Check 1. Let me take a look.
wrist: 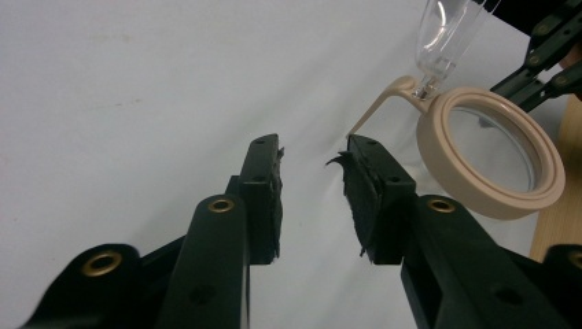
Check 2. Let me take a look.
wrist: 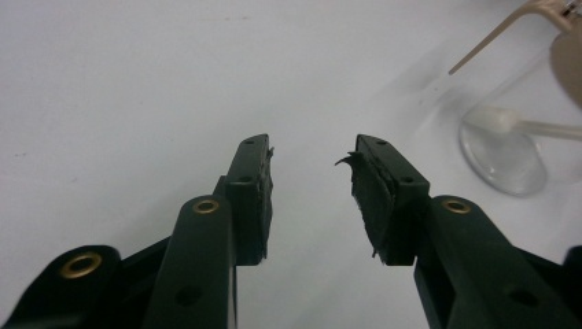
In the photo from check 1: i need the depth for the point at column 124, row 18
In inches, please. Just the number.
10.6
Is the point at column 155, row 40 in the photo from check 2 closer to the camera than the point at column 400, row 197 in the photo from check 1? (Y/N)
N
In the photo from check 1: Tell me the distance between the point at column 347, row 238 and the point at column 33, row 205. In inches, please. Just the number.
7.9
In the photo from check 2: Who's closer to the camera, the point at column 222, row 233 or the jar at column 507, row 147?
point at column 222, row 233
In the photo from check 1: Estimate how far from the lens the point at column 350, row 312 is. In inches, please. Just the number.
7.5
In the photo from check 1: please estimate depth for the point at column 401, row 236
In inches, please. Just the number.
3.2
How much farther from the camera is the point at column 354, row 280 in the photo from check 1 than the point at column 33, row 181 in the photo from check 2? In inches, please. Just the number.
1.9
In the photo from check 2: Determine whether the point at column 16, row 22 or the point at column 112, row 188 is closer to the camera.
point at column 112, row 188
